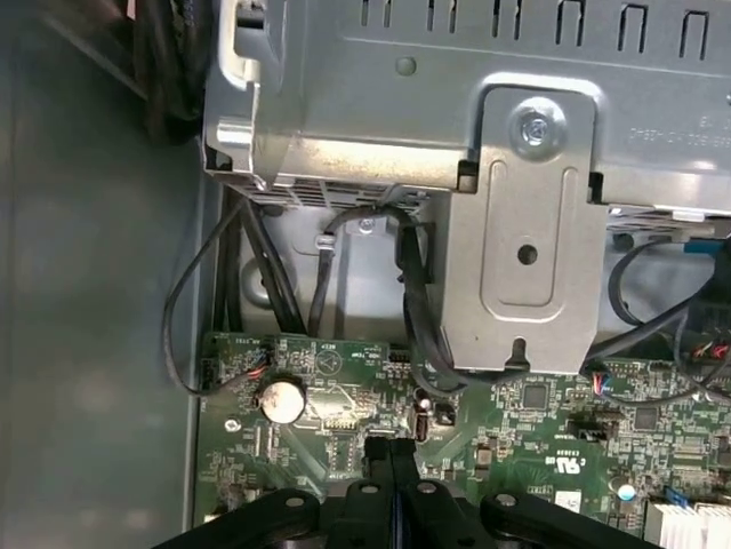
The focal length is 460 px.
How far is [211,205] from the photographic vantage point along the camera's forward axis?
0.21 metres

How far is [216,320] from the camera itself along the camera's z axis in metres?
0.22

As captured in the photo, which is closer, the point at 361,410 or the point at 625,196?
the point at 625,196

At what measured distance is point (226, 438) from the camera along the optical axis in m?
0.22

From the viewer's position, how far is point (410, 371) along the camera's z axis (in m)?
0.22

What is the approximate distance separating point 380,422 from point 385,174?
132 millimetres

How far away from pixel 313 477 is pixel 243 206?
134 millimetres

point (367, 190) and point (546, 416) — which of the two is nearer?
point (367, 190)

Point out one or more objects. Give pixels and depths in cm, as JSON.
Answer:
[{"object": "coin battery", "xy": [281, 398], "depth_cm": 21.1}, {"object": "grey metal drive cage", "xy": [525, 207], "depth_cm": 13.4}]

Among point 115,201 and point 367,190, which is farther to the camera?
point 367,190

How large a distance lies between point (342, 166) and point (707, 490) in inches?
9.77

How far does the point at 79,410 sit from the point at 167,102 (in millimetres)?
88

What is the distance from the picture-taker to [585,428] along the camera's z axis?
22.2 centimetres

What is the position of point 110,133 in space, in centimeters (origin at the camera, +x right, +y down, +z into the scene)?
(-7.0, -4.1, 12.5)

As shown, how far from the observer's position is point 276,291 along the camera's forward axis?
22.2cm

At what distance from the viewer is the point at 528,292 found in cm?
13.5

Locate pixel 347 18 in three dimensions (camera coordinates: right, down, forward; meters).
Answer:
(-0.004, -0.074, 0.129)

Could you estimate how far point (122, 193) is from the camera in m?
0.14
